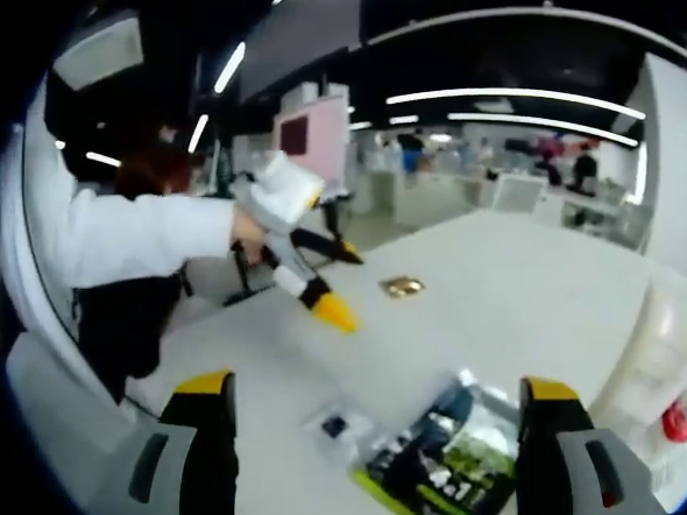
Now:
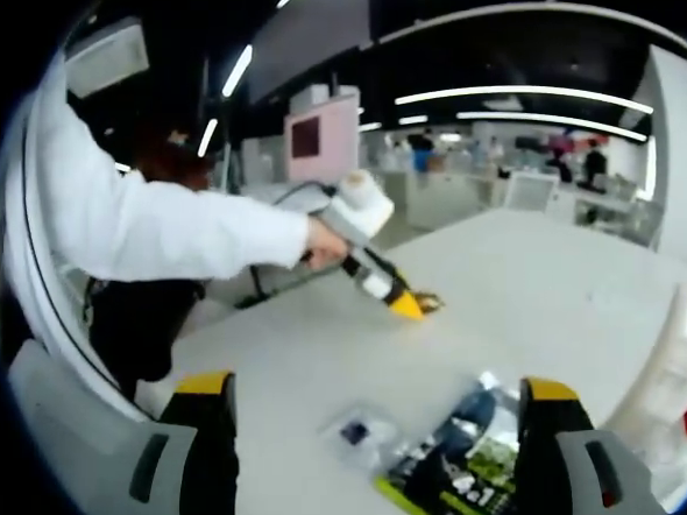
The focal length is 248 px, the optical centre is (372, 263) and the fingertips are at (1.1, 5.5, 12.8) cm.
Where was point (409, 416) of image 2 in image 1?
[386, 411]
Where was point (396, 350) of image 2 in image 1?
[373, 346]
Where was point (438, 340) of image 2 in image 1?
[415, 337]
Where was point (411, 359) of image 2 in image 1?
[389, 355]
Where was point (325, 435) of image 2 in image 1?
[306, 428]
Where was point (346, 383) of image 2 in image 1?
[326, 379]
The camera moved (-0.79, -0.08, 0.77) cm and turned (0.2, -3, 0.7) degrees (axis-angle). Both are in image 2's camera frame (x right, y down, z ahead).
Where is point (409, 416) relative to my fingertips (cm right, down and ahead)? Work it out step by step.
Same point in image 1: (386, 411)
Lens distortion: too large to triangulate
Estimated depth ≈ 19.8 cm
Right of the camera ≈ 3.4 cm
Down from the camera ≈ 14.3 cm
Offset = (right, down, depth) − fingertips = (3.4, 14.3, 19.8) − (1.1, 5.5, 12.8) = (2.3, 8.8, 7.0) cm
Would closing now pinch that exact spot? no
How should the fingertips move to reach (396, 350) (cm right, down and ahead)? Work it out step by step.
Same point in image 1: (373, 346)
Lens distortion: small
Corrected for the turn = (373, 346) rotated by (-0.2, 3, -0.7) degrees = (387, 347)
Disparity in x = 387 − 396 = -9 px, too small to triangulate
Estimated depth ≈ 28.5 cm
Right of the camera ≈ 2.8 cm
Down from the camera ≈ 10.4 cm
Offset = (right, down, depth) − fingertips = (2.8, 10.4, 28.5) − (1.1, 5.5, 12.8) = (1.7, 4.9, 15.7) cm
Would closing now pinch that exact spot? no
